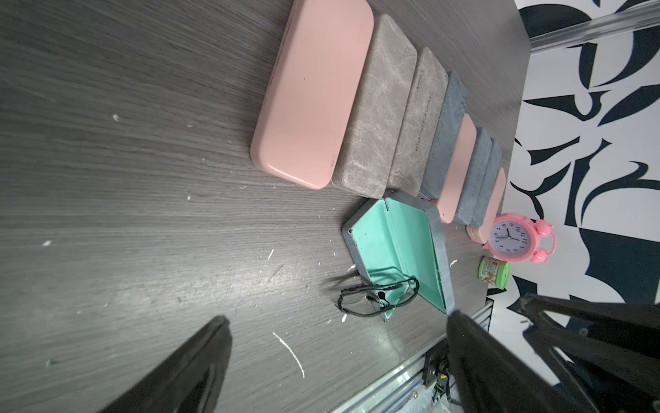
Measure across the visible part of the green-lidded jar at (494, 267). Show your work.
Physical size: about 6.0 cm
Opposite edges: (490, 283), (497, 259)
Size in pixels = sqrt((497 - 490)^2 + (283 - 259)^2) = 25 px
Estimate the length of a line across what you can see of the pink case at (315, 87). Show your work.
Physical size: about 7.2 cm
Opposite edges: (271, 75), (354, 98)
Size in pixels = sqrt((354 - 271)^2 + (98 - 75)^2) = 86 px
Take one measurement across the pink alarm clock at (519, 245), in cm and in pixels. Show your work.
Physical size: about 10.2 cm
Opposite edges: (515, 262), (527, 217)
Size in pixels = sqrt((527 - 515)^2 + (262 - 217)^2) = 47 px
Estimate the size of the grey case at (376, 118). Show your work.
Physical size: about 16.0 cm
Opposite edges: (356, 193), (400, 30)
Size in pixels = sqrt((400 - 356)^2 + (193 - 30)^2) = 169 px
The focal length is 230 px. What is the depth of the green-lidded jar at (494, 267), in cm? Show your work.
Depth = focal length * physical size / size in pixels = 230 * 6.0 / 25 = 55.2 cm
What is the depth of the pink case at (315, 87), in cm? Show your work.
Depth = focal length * physical size / size in pixels = 230 * 7.2 / 86 = 19.3 cm
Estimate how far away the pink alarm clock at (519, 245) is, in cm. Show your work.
Depth = focal length * physical size / size in pixels = 230 * 10.2 / 47 = 49.9 cm
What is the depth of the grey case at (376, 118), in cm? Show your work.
Depth = focal length * physical size / size in pixels = 230 * 16.0 / 169 = 21.8 cm
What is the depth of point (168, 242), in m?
0.159
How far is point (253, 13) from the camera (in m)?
0.173
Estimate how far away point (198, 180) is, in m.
0.165
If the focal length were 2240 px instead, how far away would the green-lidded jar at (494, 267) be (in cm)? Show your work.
Depth = focal length * physical size / size in pixels = 2240 * 6.0 / 25 = 537.6 cm
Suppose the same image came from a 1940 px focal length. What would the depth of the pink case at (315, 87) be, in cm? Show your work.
Depth = focal length * physical size / size in pixels = 1940 * 7.2 / 86 = 162.4 cm
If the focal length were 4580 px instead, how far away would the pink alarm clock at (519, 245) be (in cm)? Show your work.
Depth = focal length * physical size / size in pixels = 4580 * 10.2 / 47 = 994.0 cm
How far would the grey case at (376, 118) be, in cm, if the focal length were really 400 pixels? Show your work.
Depth = focal length * physical size / size in pixels = 400 * 16.0 / 169 = 37.9 cm
